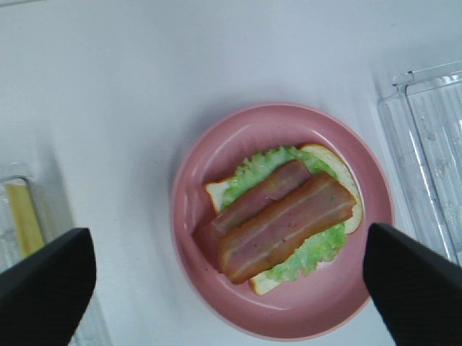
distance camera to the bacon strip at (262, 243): 11.9 inches.
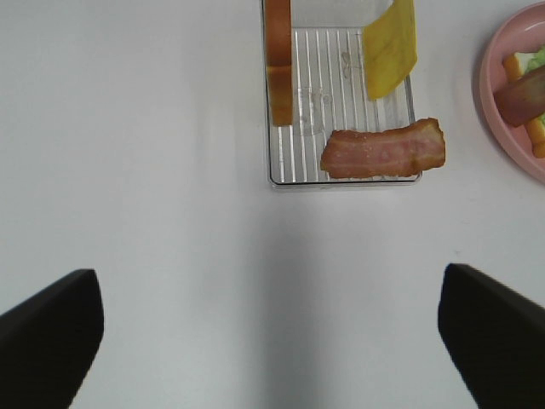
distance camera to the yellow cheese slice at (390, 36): 15.9 inches.
